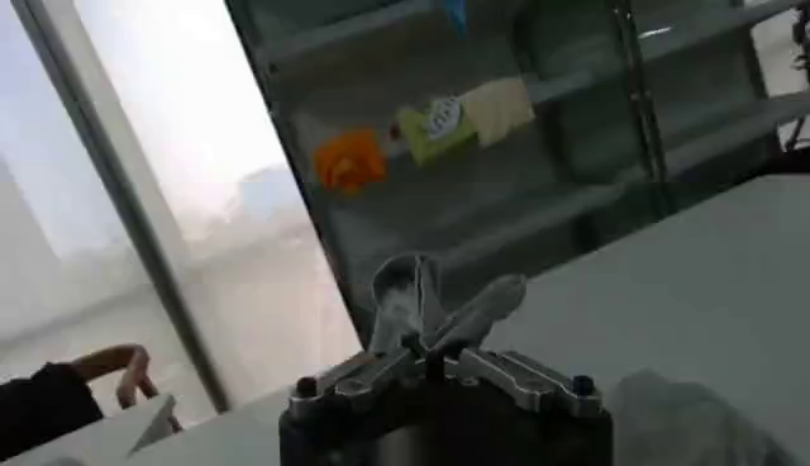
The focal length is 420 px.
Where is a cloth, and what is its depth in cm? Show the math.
Pixel: (499, 109)
Opposite edges: (487, 83), (511, 131)
Span in pixels = √((511 - 487)² + (131 - 83)²) = 54 px
Real span ≈ 15.2 cm
Depth = focal length · real span / span in pixels = 420 · 15.2 / 54 = 118.2 cm
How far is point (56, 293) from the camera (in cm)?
164.5
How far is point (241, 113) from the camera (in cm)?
161.4
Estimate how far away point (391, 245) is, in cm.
156.8
